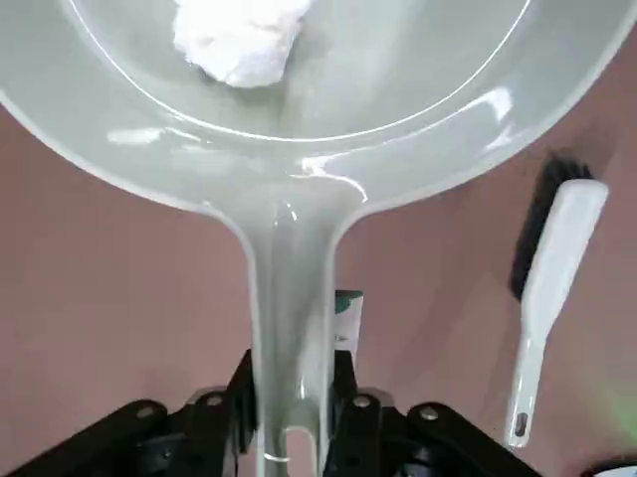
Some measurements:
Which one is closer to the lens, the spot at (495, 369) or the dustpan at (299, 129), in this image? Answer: The nearer one is the dustpan at (299, 129).
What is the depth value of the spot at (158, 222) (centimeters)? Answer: It's 45.2 centimeters away.
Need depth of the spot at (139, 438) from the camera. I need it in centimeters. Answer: I'd estimate 9.7 centimeters.
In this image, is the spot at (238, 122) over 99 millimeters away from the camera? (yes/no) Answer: yes
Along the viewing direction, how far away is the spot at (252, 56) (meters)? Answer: Approximately 0.160 meters.
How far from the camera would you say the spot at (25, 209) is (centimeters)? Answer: Its depth is about 47.4 centimeters.
